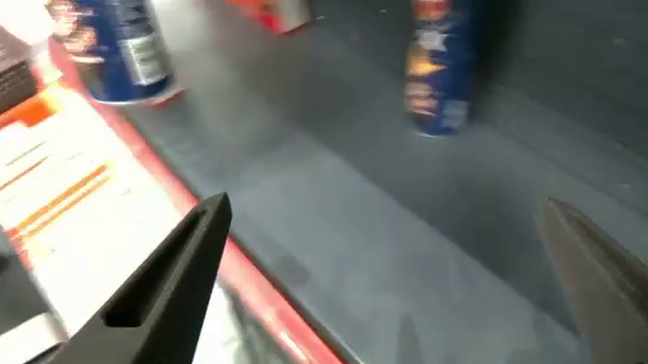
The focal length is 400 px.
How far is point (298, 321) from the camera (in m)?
0.35
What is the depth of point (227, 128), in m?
0.47
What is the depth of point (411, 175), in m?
0.43
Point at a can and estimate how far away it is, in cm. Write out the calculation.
Pixel: (106, 32)
Endpoints: (71, 58), (156, 31)
Size in pixels = √((156 - 71)² + (58 - 31)²) = 89 px
Physical size ≈ 9.4 cm
Distance from the camera = focal length × physical size / size in pixels = 400 × 9.4 / 89 = 42.2 cm
